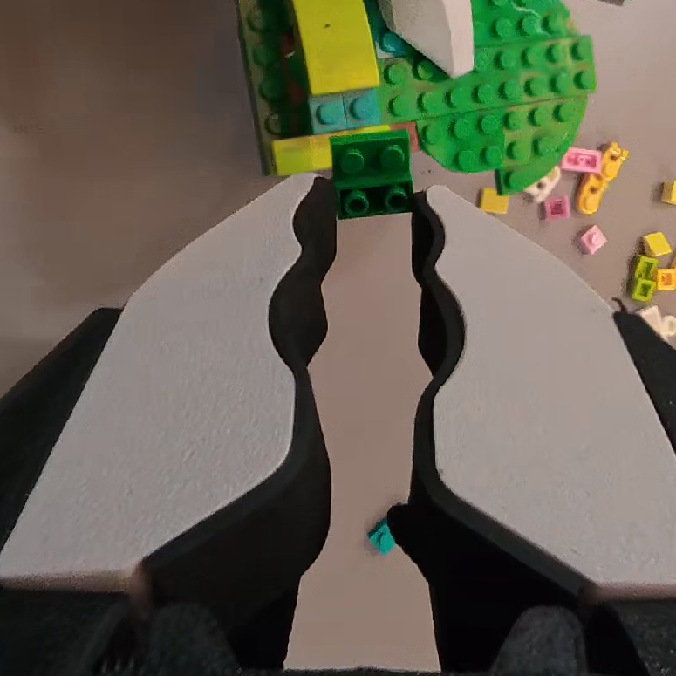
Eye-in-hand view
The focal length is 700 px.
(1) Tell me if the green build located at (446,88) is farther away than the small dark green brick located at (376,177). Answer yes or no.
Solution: Yes.
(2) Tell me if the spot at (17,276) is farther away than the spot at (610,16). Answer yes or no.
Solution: No.
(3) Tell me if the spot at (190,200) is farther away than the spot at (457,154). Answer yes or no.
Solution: Yes.
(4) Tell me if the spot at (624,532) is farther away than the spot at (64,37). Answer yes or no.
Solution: No.
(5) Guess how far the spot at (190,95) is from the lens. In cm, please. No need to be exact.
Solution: 21 cm.
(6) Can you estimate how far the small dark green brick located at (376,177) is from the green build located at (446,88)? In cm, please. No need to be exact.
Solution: 5 cm.
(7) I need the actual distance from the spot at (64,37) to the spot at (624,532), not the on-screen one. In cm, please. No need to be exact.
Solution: 20 cm.
